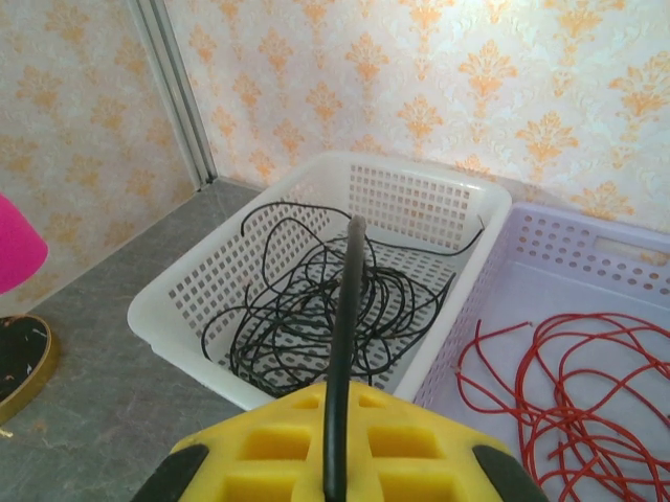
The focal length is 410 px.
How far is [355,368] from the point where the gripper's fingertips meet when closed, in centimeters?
32.0

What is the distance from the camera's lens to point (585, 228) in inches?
17.34

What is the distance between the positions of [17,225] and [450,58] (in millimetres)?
444

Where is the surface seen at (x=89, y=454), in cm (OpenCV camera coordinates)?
(-23.1, 19.2, 37.5)

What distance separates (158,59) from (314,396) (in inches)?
27.83

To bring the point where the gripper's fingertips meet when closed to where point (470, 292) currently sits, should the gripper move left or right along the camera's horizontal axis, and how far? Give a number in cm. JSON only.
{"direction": "right", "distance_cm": 11.2}

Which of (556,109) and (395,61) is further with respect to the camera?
(395,61)

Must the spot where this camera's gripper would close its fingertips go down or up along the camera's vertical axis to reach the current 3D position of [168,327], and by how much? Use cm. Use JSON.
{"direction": "down", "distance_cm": 4.0}

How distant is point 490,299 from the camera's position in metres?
0.465

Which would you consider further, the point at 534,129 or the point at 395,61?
the point at 395,61

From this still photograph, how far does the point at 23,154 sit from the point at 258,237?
351 mm

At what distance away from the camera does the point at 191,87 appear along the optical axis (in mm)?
686

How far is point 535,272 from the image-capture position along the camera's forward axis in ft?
1.605

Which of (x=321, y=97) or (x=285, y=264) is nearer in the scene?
(x=285, y=264)

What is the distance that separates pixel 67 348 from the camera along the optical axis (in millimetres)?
473

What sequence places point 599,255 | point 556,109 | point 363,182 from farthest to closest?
point 363,182 → point 599,255 → point 556,109

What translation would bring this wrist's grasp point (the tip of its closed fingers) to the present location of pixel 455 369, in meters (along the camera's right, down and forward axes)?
(0.114, 0.085, 0.307)

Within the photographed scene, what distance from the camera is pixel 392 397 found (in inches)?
3.20

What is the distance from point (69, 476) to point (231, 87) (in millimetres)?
537

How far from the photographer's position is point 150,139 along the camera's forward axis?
0.688m

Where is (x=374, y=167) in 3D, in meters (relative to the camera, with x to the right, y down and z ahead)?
(0.046, -0.104, 0.534)

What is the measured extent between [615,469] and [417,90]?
41.0 centimetres

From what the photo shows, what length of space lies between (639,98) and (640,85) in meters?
0.012

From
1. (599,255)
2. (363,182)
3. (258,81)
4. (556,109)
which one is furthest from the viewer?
(258,81)

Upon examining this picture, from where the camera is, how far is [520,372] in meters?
0.391

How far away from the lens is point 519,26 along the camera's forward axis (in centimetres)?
38.1

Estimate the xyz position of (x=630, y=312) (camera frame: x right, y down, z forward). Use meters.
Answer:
(0.312, 0.069, 0.433)
